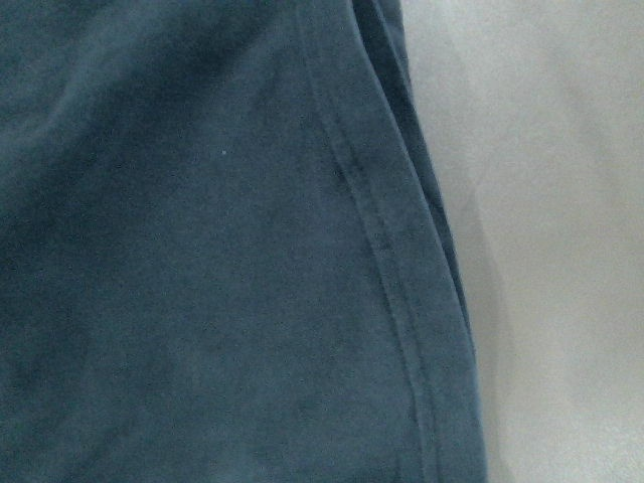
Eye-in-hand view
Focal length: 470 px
The camera sees the spot at pixel (198, 300) at a depth of 159 millimetres.
The camera depth at the spot at pixel (214, 108) is 156 millimetres.
Seen from the camera, the spot at pixel (70, 215) lies at a depth of 158 millimetres.
The spot at pixel (470, 365) appears at a camera distance of 154 millimetres.
The range from the camera to the spot at pixel (623, 440) is 158 millimetres.
The distance between the lens and the spot at pixel (521, 209) is 157 millimetres.
distance from the spot at pixel (214, 108) to the spot at pixel (198, 300) is roughly 65 millimetres
Looking through the camera, the spot at pixel (352, 285) is about 155 millimetres away.
